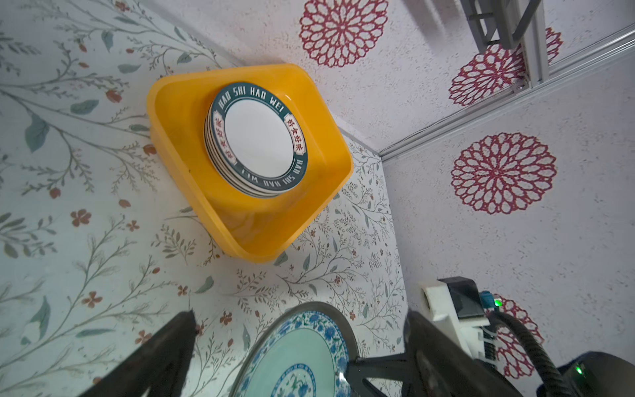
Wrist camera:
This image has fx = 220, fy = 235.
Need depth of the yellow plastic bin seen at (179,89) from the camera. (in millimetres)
Roughly 284 millimetres.
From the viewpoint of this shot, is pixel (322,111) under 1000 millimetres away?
Yes.
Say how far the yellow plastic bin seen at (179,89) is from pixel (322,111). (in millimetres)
Roughly 296 millimetres.
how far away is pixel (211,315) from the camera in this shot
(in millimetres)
Roughly 289 millimetres.
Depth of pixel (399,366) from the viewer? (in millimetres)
Roughly 210 millimetres.
